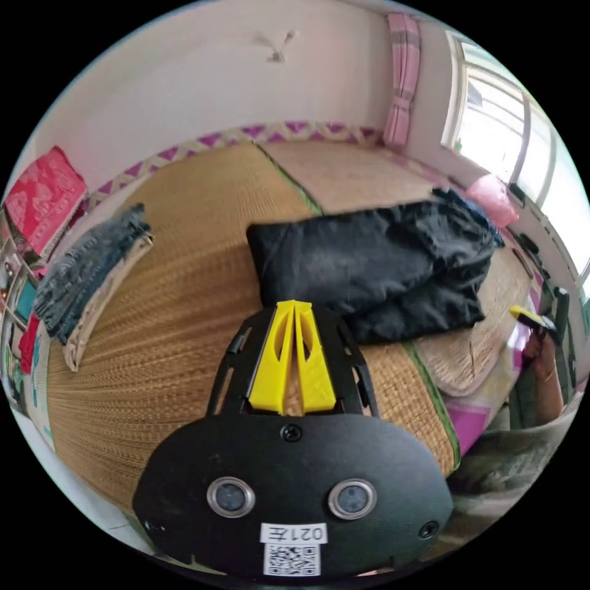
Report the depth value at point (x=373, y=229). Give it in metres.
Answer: approximately 0.532 metres
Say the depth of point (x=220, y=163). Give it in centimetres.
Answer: approximately 114.7 centimetres
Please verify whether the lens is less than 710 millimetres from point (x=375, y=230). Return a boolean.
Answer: true
